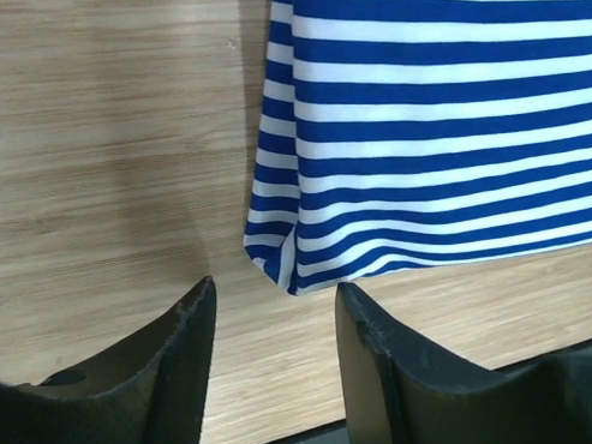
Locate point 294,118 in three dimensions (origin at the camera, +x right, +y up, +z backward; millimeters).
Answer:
(0, 29, -134)

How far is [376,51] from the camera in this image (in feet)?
0.412

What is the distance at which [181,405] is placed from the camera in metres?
0.086

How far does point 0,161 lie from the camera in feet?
0.381

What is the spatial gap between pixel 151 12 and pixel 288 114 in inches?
1.71

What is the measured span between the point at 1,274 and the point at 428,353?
0.113 meters

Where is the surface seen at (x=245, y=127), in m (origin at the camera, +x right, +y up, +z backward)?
(-0.014, 0.027, -0.136)

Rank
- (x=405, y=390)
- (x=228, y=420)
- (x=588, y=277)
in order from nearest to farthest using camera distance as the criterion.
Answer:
1. (x=405, y=390)
2. (x=228, y=420)
3. (x=588, y=277)

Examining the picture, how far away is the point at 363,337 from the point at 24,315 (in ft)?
0.331

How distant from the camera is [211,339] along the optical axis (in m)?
0.127

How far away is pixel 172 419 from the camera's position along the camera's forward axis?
0.079 m

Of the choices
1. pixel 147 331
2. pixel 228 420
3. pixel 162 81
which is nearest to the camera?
pixel 147 331

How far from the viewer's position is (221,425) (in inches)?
7.13

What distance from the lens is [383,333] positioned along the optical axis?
0.098 meters

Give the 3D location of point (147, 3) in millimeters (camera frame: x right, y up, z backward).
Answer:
(-36, 53, -114)

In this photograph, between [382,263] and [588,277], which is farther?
[588,277]

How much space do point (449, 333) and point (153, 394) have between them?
0.546ft

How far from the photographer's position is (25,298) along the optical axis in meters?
0.133

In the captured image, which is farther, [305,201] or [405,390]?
[305,201]

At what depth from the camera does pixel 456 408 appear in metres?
0.045

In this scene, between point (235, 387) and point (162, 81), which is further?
point (235, 387)

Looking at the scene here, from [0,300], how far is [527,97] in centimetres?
16.9

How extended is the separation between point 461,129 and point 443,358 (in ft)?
0.273
